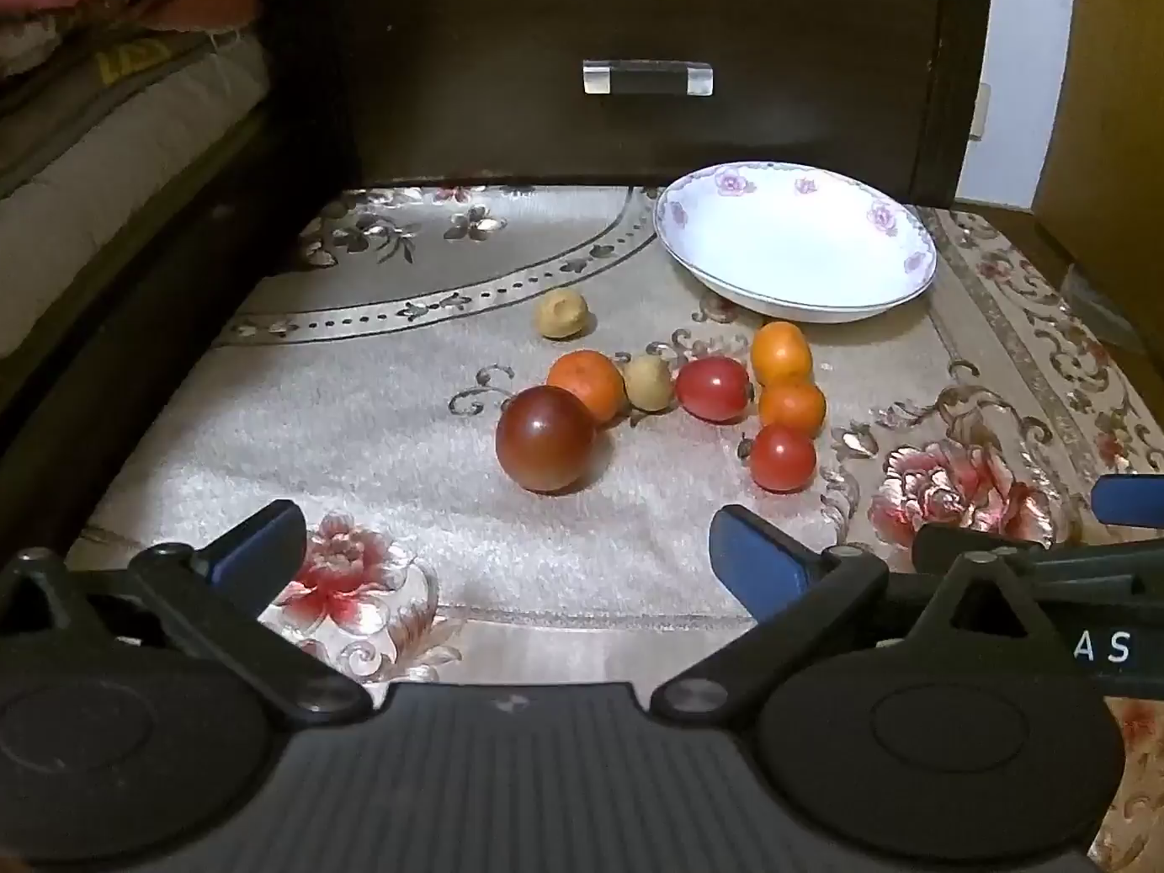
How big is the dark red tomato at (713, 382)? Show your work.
Real size ≈ 2.9 cm
Edge pixels: (713, 356), (713, 422)
Size in the image = 422 - 356 = 66 px
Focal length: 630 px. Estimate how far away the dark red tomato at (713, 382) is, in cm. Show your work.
Distance = focal length × real size / size in the image = 630 × 2.9 / 66 = 27.7 cm
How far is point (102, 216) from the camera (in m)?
0.267
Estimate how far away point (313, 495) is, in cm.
25.5
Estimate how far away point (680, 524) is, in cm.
23.4
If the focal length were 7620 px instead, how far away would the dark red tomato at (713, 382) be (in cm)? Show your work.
Distance = focal length × real size / size in the image = 7620 × 2.9 / 66 = 334.8 cm
